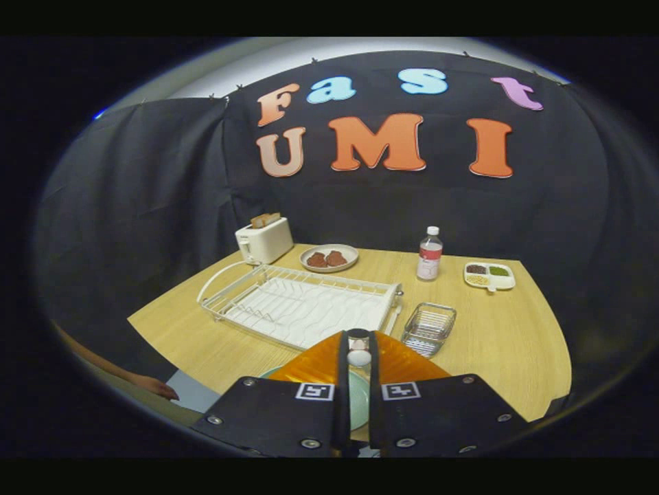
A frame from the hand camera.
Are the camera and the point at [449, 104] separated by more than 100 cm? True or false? false
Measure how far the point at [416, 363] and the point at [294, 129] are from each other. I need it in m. Straight line: 0.947 m.
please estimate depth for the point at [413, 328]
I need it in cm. The point at [413, 328] sits about 37.1 cm away.
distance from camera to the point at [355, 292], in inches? Roughly 22.2 in.
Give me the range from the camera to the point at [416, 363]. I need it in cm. Around 8.9 cm.
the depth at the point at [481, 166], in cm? Its depth is about 55.5 cm.
